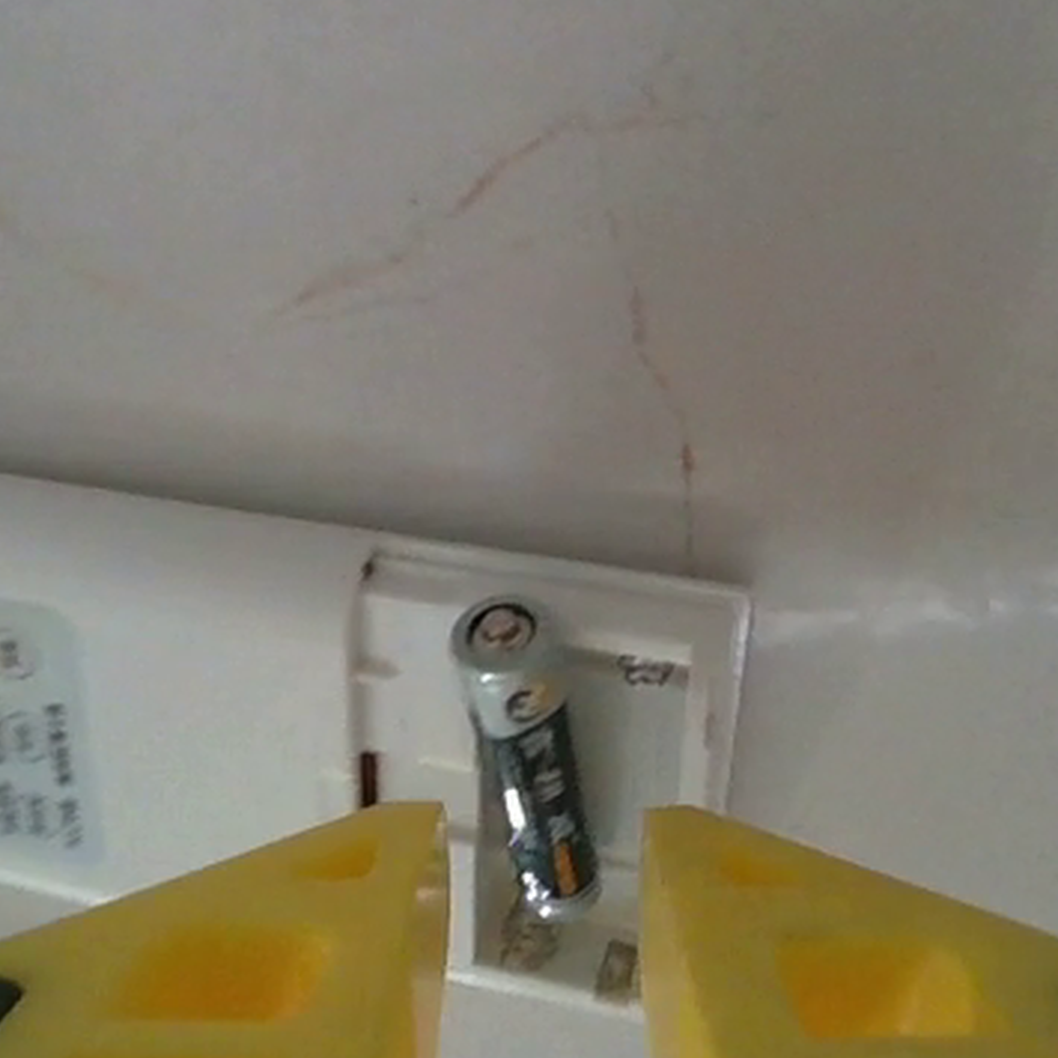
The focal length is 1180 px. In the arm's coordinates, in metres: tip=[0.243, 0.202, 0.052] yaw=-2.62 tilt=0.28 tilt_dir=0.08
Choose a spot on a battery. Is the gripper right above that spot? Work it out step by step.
Battery: pixel (508, 648)
Spot straight below the gripper: (614, 687)
Gap right in the picture ≈ -0.010 m
Gap up in the picture ≈ 0.006 m
Picture right, in the arm's axes = (cos(yaw), sin(yaw)) = (cos(-2.62), sin(-2.62)) = (-0.867, -0.498)
Picture up, in the arm's axes = (-sin(yaw), cos(yaw)) = (0.498, -0.867)
Move = gap right · picture right + gap up · picture up = -0.010 · (-0.867, -0.498) + 0.006 · (0.498, -0.867) = (0.012, 0.000) m
Goal = tip + move = (0.243, 0.202) + (0.012, 0.000) = (0.255, 0.202) m
Distance to move = √(0.012² + 0.000²) = 0.012 m
Lined up (within 0.02 m)? 0.012 < 0.02, so yes
